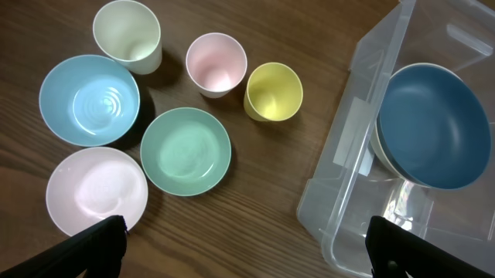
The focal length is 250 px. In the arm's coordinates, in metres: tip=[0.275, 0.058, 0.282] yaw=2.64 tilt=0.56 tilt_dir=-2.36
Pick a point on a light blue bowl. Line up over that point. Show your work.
Light blue bowl: pixel (90, 91)
Where the gripper would land: (213, 178)
Offset right in the image ~ -0.179 m
Offset up in the image ~ 0.123 m
Image right, in the arm's axes = (cos(yaw), sin(yaw)) = (cos(2.64), sin(2.64)) = (-0.877, 0.481)
Image up, in the arm's axes = (-sin(yaw), cos(yaw)) = (-0.481, -0.877)
Move = offset right * image right + offset up * image up = -0.179 * (-0.877, 0.481) + 0.123 * (-0.481, -0.877) = (0.098, -0.194) m
New position = tip + move = (0.275, 0.058) + (0.098, -0.194) = (0.373, -0.136) m
Distance to move = sqrt(0.098**2 + (-0.194)**2) = 0.217 m
Lined up before moving (within 0.02 m)? 0.217 >= 0.02, so no
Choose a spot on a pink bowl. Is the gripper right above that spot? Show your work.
Pink bowl: pixel (97, 189)
Where the gripper would land: (213, 178)
Offset right in the image ~ -0.163 m
Offset up in the image ~ -0.016 m
Image right, in the arm's axes = (cos(yaw), sin(yaw)) = (cos(2.64), sin(2.64)) = (-0.877, 0.481)
Image up, in the arm's axes = (-sin(yaw), cos(yaw)) = (-0.481, -0.877)
Move = offset right * image right + offset up * image up = -0.163 * (-0.877, 0.481) + (-0.016) * (-0.481, -0.877) = (0.151, -0.064) m
New position = tip + move = (0.275, 0.058) + (0.151, -0.064) = (0.426, -0.006) m
Distance to move = sqrt(0.151**2 + (-0.064)**2) = 0.164 m
Lined up (within 0.02 m)? 0.164 >= 0.02, so no
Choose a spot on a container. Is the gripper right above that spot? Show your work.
Container: pixel (437, 32)
Where the gripper would land: (213, 178)
Offset right in the image ~ 0.327 m
Offset up in the image ~ 0.223 m
Image right, in the arm's axes = (cos(yaw), sin(yaw)) = (cos(2.64), sin(2.64)) = (-0.877, 0.481)
Image up, in the arm's axes = (-sin(yaw), cos(yaw)) = (-0.481, -0.877)
Move = offset right * image right + offset up * image up = 0.327 * (-0.877, 0.481) + 0.223 * (-0.481, -0.877) = (-0.394, -0.038) m
New position = tip + move = (0.275, 0.058) + (-0.394, -0.038) = (-0.119, 0.020) m
Distance to move = sqrt((-0.394)**2 + (-0.038)**2) = 0.396 m
Lined up (within 0.02 m)? 0.396 >= 0.02, so no
